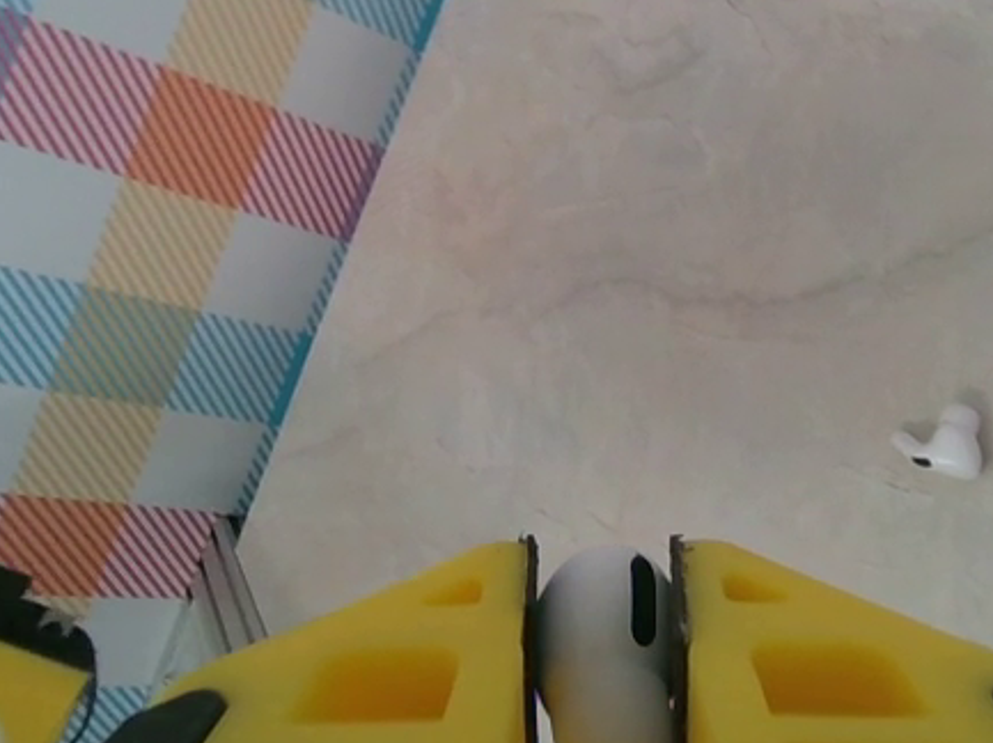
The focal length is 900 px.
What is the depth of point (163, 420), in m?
0.73
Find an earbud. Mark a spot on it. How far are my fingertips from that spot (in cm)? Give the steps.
Where the fingertips would meet: at (604, 592), depth ≈ 9.3 cm
Earbud: at (955, 455), depth ≈ 27.3 cm
Ahead = object depth - fingertip depth = 27.3 - 9.3 = 18.0 cm
Right of the fingertips ≈ 11.0 cm
Down from the fingertips ≈ 2.7 cm
Straight-line distance = sqrt(ahead^2 + right^2 + down^2) = sqrt(18.0^2 + 11.0^2 + 2.7^2) = 21.3 cm
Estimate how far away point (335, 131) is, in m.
0.74
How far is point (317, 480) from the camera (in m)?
0.64
